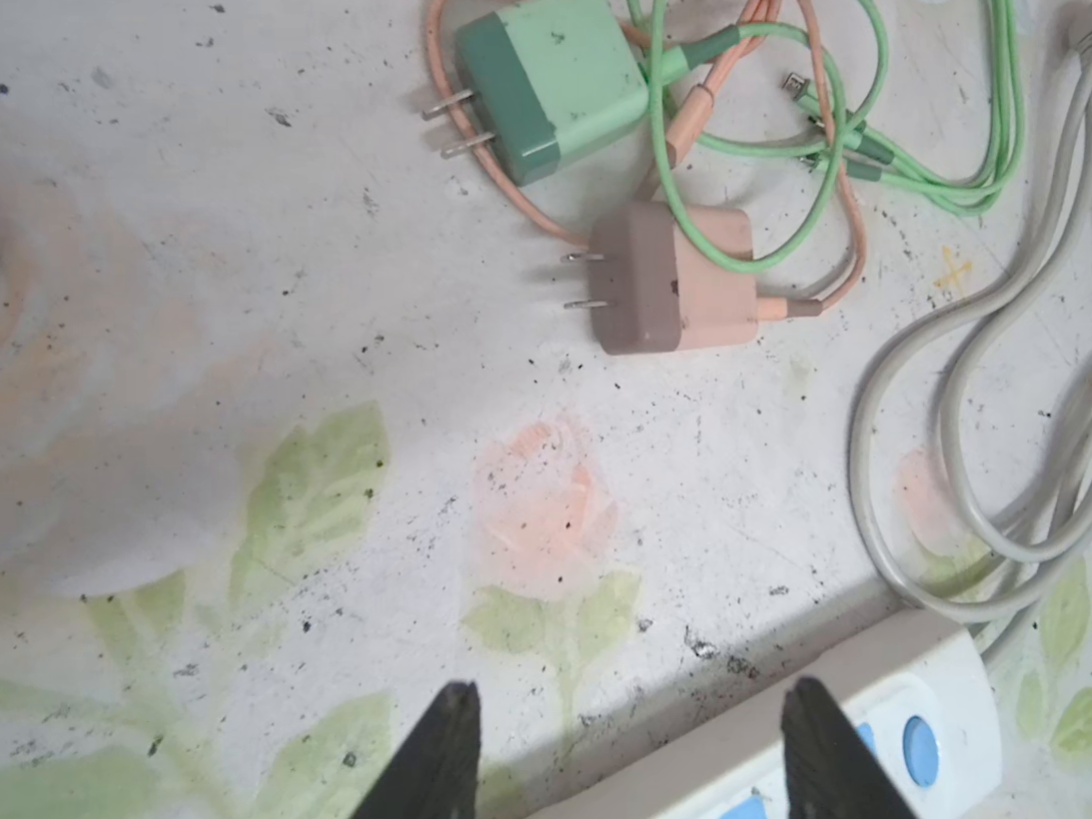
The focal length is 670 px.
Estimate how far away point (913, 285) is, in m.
0.280
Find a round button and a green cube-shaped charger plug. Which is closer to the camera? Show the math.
Round button: pixel (921, 743), depth ≈ 21.4 cm
Green cube-shaped charger plug: pixel (548, 65), depth ≈ 18.9 cm
Comparison: 18.9 < 21.4
Closer to the camera: green cube-shaped charger plug
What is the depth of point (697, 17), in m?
0.251
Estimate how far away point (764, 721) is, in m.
0.204
